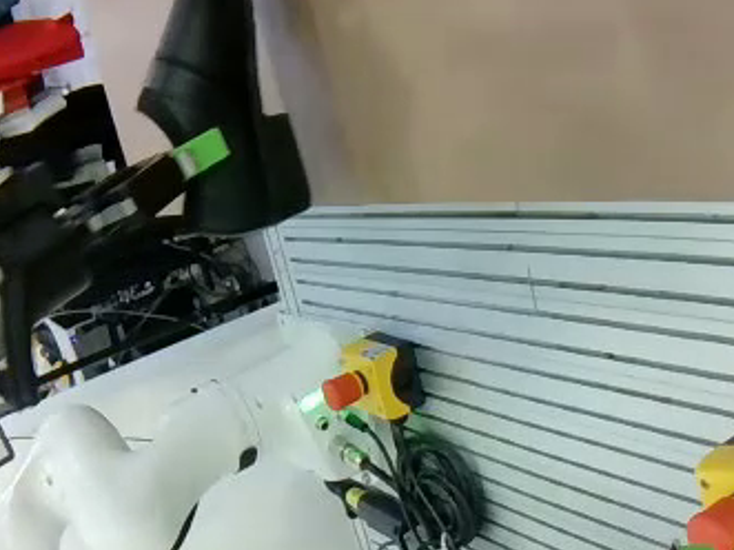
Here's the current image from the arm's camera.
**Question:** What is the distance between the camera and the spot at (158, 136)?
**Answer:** 37.1 in.

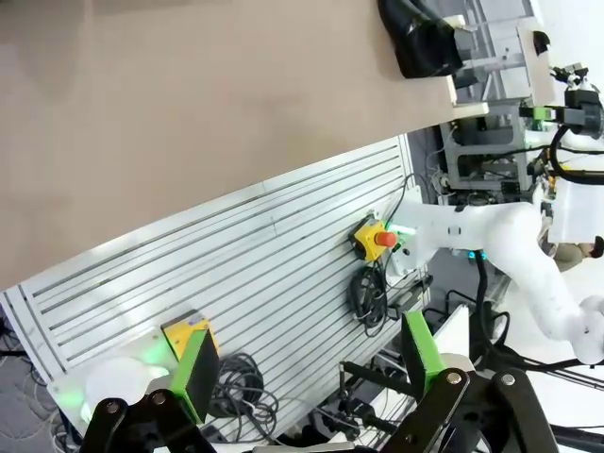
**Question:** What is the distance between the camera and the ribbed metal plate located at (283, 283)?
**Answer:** 28.8 in.

